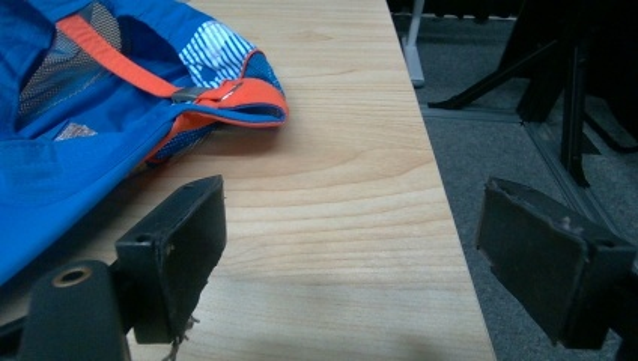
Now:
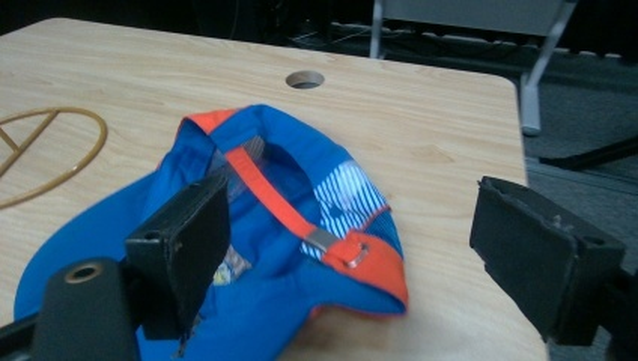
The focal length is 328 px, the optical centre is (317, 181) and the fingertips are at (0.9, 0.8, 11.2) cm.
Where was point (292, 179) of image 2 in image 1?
[161, 65]
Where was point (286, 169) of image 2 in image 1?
[155, 60]
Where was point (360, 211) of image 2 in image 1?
[232, 62]
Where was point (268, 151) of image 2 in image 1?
[127, 42]
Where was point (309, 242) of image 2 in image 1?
[178, 98]
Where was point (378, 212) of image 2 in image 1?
[249, 55]
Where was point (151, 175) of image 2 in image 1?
out of view
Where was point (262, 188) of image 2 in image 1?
[116, 61]
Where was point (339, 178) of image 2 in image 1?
[204, 34]
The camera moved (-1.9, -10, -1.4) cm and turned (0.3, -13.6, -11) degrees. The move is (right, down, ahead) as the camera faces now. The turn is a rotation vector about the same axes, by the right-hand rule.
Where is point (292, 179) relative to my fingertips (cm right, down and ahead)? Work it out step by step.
In image 1: (161, 65)
Lens distortion: small
Corrected for the turn = (161, 65) rotated by (-0.3, 13.6, 11) degrees = (270, 56)
Disparity in y = 56 - 179 = -123 px
Pixels from centre = 56 - 181 = -125 px
Depth = (focal length × move down - pixels from centre × move ahead) / disparity = (328 × (-10) - (-125) × (-1.4)) / (-123) = (-3280 - 175) / (-123) = -3455 / (-123) = 28.1 cm
Right of the camera = (x - centre x) × depth / focal length = (292 - 317) × 28.1 / 328 = -2.1 cm
Down from the camera = (y - centre y) × depth / focal length = (179 - 181) × 28.1 / 328 = -0.2 cm
From the fingertips = (right, down, depth) - fingertips = (-2.1, -0.2, 28.1) - (0.9, 0.8, 11.2) = (-3.0, -1.0, 16.9) cm
Would closing now pinch that exact spot? no
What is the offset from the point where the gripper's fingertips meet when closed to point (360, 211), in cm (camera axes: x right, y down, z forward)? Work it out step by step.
In image 1: (232, 62)
Lens distortion: small
Corrected for the turn = (232, 62) rotated by (-0.3, 13.6, 11) degrees = (335, 60)
Disparity in y = 60 - 211 = -151 px
Pixels from centre = 60 - 181 = -121 px
Depth = (focal length × move down - pixels from centre × move ahead) / disparity = (328 × (-10) - (-121) × (-1.4)) / (-151) = (-3280 - 169.4) / (-151) = -3449.4 / (-151) = 22.8 cm
Right of the camera = (x - centre x) × depth / focal length = (360 - 317) × 22.8 / 328 = 3.0 cm
Down from the camera = (y - centre y) × depth / focal length = (211 - 181) × 22.8 / 328 = 2.1 cm
From the fingertips = (right, down, depth) - fingertips = (3.0, 2.1, 22.8) - (0.9, 0.8, 11.2) = (2.1, 1.3, 11.6) cm
Would closing now pinch that exact spot? no
